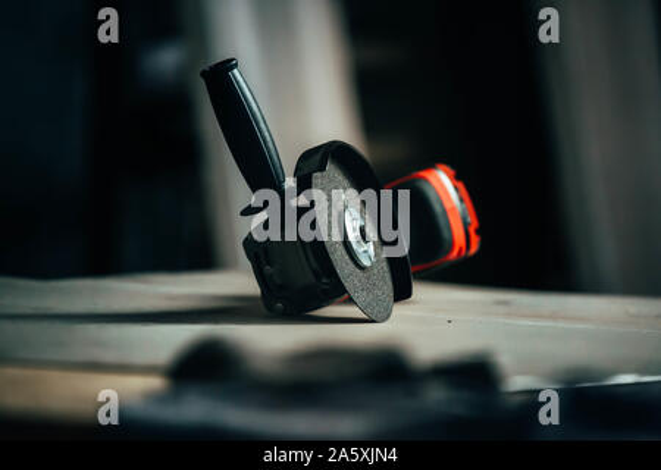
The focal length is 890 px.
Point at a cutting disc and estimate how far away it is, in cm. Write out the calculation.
Position in the image: (340, 250)
Edge pixels: (329, 143), (378, 320)
Span in the image = sqrt((378 - 329)^2 + (320 - 143)^2) = 184 px
True span ≈ 13.3 cm
Distance = focal length * true span / span in the image = 890 * 13.3 / 184 = 64.3 cm
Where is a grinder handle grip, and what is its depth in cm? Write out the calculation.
Position in the image: (244, 127)
Edge pixels: (216, 63), (272, 188)
Span in the image = sqrt((272 - 216)^2 + (188 - 63)^2) = 137 px
True span ≈ 9.5 cm
Distance = focal length * true span / span in the image = 890 * 9.5 / 137 = 61.7 cm
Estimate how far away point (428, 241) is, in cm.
74.4
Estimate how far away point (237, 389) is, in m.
0.517
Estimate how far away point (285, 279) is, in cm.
63.5
